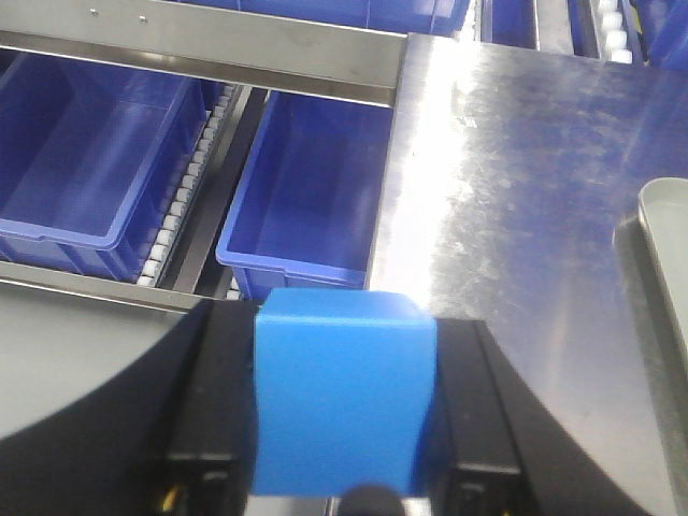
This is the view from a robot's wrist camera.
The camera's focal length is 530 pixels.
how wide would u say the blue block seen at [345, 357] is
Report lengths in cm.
About 3.1 cm

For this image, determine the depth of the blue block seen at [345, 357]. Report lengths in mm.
About 94 mm

